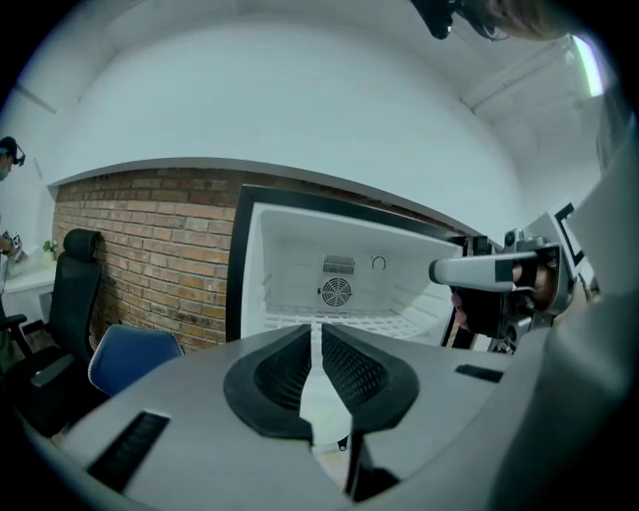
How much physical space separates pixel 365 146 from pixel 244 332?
2.140ft

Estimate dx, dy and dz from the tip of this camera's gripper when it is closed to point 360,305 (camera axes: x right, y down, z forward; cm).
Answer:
(11.3, 9.9, 29.5)

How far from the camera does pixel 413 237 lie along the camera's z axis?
0.658ft

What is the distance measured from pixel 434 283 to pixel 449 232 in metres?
0.123

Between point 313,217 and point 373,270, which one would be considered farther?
point 373,270

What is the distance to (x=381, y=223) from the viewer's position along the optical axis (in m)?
0.188

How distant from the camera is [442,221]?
658mm

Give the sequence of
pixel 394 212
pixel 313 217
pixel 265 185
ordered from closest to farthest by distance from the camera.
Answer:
1. pixel 313 217
2. pixel 265 185
3. pixel 394 212

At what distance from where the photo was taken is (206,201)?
1.657 feet

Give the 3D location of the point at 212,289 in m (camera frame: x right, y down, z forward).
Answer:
(-0.424, 0.151, 0.522)

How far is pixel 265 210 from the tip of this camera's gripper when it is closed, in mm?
135

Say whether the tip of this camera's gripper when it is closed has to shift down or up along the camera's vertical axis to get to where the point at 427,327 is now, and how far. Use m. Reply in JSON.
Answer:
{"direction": "down", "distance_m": 0.112}

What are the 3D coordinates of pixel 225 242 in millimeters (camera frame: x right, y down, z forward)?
(-359, -40, 529)

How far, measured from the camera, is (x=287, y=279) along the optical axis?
36.9cm

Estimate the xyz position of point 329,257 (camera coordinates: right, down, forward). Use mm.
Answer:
(31, 15, 388)

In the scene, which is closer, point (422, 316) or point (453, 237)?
point (453, 237)

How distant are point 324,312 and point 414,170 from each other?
0.661 metres

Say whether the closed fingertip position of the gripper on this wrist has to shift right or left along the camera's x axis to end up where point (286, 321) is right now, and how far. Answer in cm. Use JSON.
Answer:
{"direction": "left", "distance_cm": 7.1}

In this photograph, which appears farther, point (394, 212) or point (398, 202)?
point (394, 212)

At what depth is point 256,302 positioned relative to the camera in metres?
0.208

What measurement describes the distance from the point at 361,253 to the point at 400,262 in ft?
0.396

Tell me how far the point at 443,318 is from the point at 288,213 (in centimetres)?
34.3

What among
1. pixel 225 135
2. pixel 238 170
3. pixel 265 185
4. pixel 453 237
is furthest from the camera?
pixel 265 185

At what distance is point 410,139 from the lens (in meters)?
0.524

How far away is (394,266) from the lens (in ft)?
1.359

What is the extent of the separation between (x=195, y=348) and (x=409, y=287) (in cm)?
88.3

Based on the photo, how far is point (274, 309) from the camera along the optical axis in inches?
12.69
